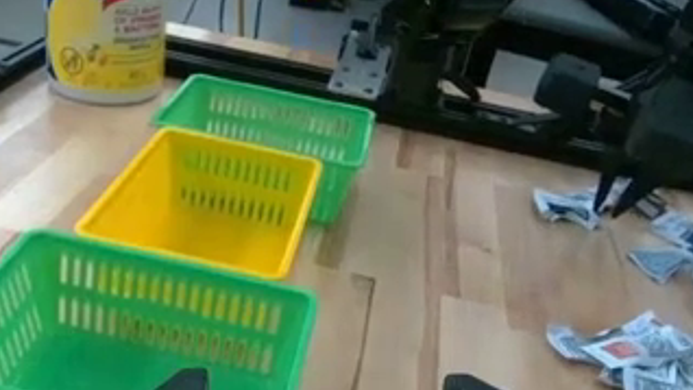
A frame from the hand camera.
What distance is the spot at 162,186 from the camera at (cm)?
47

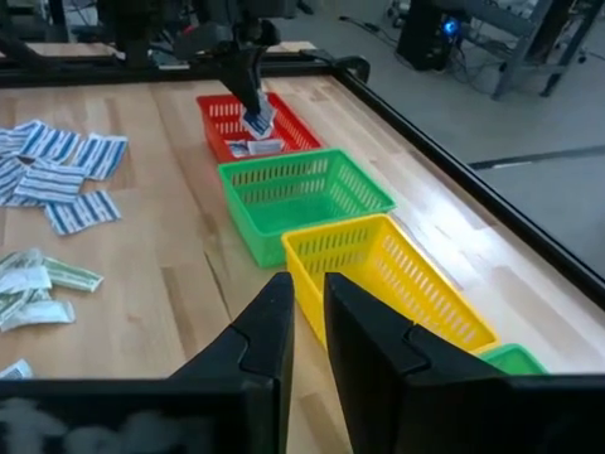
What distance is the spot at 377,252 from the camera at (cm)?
40

